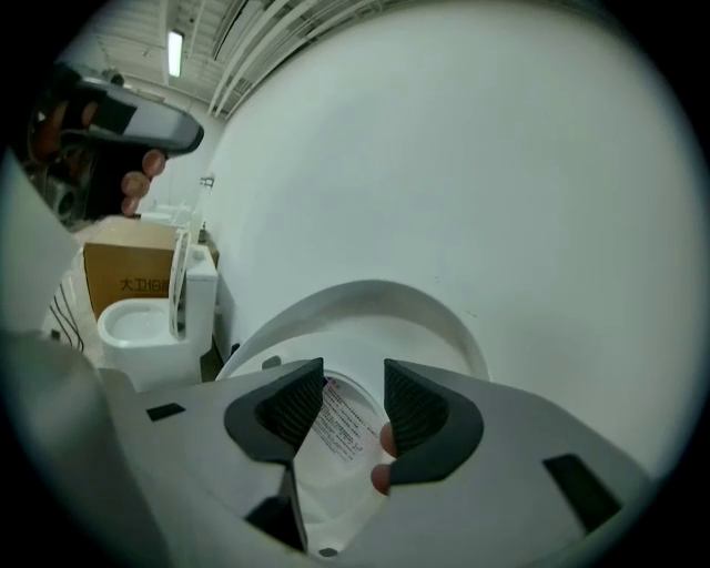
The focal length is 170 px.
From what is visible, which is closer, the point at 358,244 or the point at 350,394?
the point at 350,394

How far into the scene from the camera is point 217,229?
0.955 metres

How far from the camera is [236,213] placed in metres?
0.733

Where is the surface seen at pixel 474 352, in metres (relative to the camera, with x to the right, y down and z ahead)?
(0.118, 0.071, 0.136)

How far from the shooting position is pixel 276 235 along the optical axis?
47.2 cm

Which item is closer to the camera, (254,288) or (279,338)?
(279,338)

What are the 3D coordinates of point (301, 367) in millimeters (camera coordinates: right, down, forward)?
(-32, 53, 92)

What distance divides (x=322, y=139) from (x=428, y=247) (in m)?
0.438

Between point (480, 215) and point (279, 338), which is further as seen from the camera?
point (279, 338)

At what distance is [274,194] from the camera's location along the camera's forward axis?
507 mm

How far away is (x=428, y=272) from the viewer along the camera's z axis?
0.232 metres

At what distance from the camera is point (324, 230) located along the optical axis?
0.355 metres

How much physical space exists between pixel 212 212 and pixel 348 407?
5.721 feet

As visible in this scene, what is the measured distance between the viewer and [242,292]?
24.36 inches

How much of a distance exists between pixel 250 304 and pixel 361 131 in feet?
2.130

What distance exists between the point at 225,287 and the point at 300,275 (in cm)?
66.2

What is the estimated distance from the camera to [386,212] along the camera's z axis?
275mm
